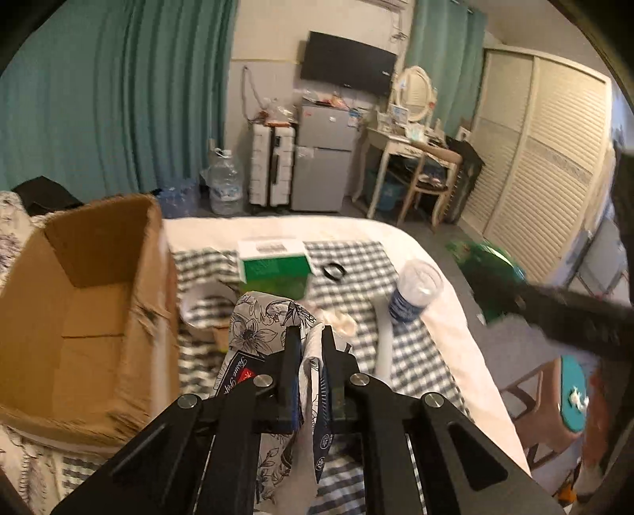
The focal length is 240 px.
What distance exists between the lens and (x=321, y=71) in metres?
1.340

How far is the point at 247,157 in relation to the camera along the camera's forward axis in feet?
5.304

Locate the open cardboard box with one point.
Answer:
(79, 301)

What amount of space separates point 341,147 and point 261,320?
5.299 feet

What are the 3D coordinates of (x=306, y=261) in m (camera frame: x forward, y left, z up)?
(0.298, 0.001, 0.012)

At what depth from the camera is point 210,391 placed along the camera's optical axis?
23.4 centimetres

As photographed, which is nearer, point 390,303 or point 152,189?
point 390,303

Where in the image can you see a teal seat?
(571,400)

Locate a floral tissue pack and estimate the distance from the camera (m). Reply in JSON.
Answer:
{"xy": [262, 329], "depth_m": 0.138}

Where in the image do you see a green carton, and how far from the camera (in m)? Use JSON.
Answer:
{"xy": [274, 266], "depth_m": 0.285}

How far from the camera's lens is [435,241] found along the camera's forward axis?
1.745 m

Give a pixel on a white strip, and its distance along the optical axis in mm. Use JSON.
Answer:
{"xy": [383, 341], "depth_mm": 308}

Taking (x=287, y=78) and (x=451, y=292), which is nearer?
(x=451, y=292)

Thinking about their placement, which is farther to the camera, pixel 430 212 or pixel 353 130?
pixel 430 212

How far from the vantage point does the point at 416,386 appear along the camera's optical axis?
0.264 metres

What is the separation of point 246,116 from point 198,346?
5.925ft

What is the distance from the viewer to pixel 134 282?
0.313 metres

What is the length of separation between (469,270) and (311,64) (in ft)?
6.204

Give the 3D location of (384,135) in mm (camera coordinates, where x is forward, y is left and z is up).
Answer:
(1446, -536, 943)

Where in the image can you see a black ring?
(334, 271)

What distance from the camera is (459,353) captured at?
0.996ft

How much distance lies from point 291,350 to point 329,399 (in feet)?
0.095

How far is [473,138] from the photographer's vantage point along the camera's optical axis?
167.5 cm
